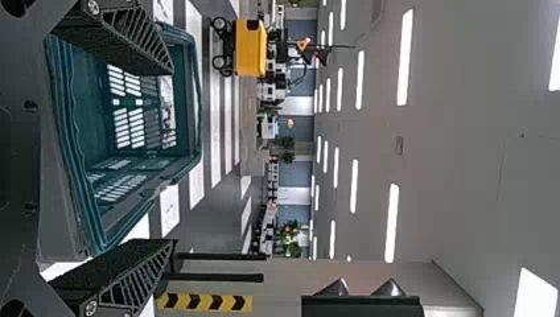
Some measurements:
point x=255, y=280 observed depth (m) = 2.3
farther of the crate seen at x=85, y=198 and point x=233, y=255 = point x=233, y=255
nearest to cam (point x=448, y=120|point x=424, y=139) = point x=448, y=120
estimated depth of point x=461, y=245 (m) = 2.6
